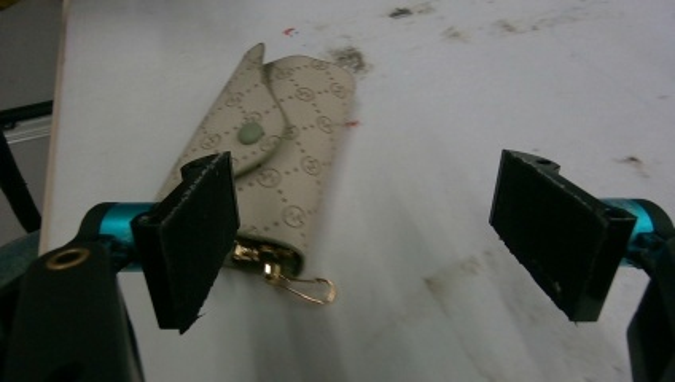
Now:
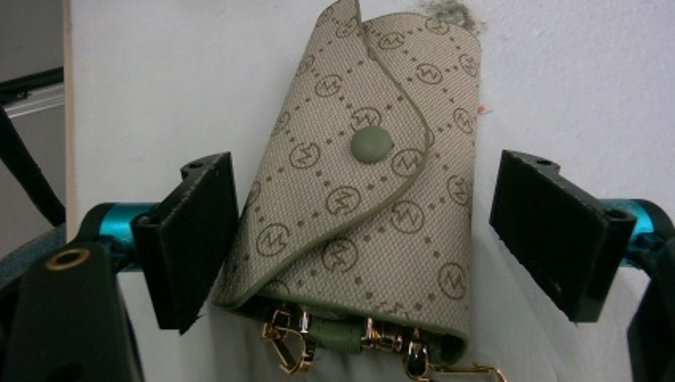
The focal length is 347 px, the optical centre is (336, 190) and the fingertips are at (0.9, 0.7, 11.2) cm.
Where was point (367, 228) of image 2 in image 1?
[241, 183]
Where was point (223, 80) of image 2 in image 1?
[176, 100]
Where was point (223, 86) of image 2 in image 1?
[175, 105]
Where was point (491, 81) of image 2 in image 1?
[367, 104]
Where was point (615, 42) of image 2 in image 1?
[460, 80]
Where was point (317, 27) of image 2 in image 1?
[239, 64]
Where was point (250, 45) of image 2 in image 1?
[200, 76]
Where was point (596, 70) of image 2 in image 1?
[442, 98]
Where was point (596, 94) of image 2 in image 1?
[439, 114]
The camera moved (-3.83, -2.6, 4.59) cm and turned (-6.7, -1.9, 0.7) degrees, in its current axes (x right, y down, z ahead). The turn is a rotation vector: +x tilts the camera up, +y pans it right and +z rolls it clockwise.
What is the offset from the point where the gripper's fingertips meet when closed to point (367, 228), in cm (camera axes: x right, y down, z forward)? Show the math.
In image 1: (241, 183)
Lens distortion: small
Corrected for the turn = (241, 183) rotated by (6.7, 1.9, -0.7) degrees = (252, 143)
Shift in x = 252 − 367 = -115 px
Pixels from centre = 252 − 336 = -84 px
Depth = (focal length × move right − pixels from centre × move ahead) ÷ shift = (347 × (-3.83) − (-84) × 4.59) ÷ (-115) = (-1329.01 − (-385.56)) ÷ (-115) = -943.45 ÷ (-115) = 8.2 cm
Right of the camera = (x − centre x) × depth ÷ focal length = (367 − 336) × 8.2 ÷ 347 = 0.7 cm
Down from the camera = (y − centre y) × depth ÷ focal length = (228 − 190) × 8.2 ÷ 347 = 0.9 cm
From the fingertips = (right, down, depth) − fingertips = (0.7, 0.9, 8.2) − (0.9, 0.7, 11.2) = (-0.2, 0.2, -3.0) cm
Between the fingers? maybe
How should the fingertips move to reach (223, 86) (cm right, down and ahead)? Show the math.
In image 1: (175, 105)
Lens distortion: small
Corrected for the turn = (175, 105) rotated by (6.7, 1.9, -0.7) degrees = (182, 64)
Shift in x = 182 − 223 = -41 px
Pixels from centre = 182 − 336 = -154 px
Depth = (focal length × move right − pixels from centre × move ahead) ÷ shift = (347 × (-3.83) − (-154) × 4.59) ÷ (-41) = (-1329.01 − (-706.86)) ÷ (-41) = -622.15 ÷ (-41) = 15.2 cm
Right of the camera = (x − centre x) × depth ÷ focal length = (223 − 336) × 15.2 ÷ 347 = -4.9 cm
Down from the camera = (y − centre y) × depth ÷ focal length = (86 − 190) × 15.2 ÷ 347 = -4.6 cm
From the fingertips = (right, down, depth) − fingertips = (-4.9, -4.6, 15.2) − (0.9, 0.7, 11.2) = (-5.8, -5.3, 4.0) cm
Between the fingers? no
